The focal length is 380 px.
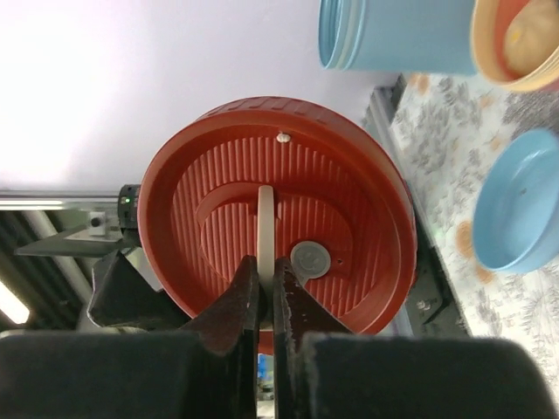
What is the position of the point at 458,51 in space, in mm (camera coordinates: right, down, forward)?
(169, -150, 362)

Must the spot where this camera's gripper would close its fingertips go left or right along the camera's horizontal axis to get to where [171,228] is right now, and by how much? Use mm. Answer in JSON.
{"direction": "left", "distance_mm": 42}

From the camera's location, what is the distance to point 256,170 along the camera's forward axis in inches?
5.63

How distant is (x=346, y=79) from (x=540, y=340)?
0.50 meters

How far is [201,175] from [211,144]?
0.01 meters

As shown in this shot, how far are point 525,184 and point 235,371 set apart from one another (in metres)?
0.34

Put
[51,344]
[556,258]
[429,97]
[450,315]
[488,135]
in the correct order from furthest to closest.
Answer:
1. [429,97]
2. [450,315]
3. [488,135]
4. [556,258]
5. [51,344]

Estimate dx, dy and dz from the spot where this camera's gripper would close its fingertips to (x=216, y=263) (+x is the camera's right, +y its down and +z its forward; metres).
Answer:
(-0.022, 0.003, 0.011)

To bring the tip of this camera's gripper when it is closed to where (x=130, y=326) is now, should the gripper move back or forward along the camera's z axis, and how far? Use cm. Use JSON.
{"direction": "forward", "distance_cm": 9.5}

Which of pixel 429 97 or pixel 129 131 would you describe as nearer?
pixel 429 97

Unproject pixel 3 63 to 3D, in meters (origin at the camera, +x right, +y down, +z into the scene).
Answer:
(-0.451, -0.239, 0.602)

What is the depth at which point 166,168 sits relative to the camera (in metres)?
0.14

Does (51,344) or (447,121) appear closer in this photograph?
(51,344)

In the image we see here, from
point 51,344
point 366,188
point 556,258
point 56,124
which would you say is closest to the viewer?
point 51,344

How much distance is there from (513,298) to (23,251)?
2.711 feet

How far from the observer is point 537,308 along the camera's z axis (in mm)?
312

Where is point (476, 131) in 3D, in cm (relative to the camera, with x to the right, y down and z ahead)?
(20.2, -8.0, 39.3)

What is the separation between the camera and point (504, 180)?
333 mm

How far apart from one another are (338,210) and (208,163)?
2.11 inches

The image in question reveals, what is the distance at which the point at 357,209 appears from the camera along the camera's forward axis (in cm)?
14.8

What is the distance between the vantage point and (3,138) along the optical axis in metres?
0.72

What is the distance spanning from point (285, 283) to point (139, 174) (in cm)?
78.6

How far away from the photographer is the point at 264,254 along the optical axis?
0.417 feet

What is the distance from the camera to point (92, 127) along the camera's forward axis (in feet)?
2.34

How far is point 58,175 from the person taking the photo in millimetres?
810

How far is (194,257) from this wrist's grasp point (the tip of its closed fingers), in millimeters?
36

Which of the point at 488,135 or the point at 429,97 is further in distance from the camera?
the point at 429,97
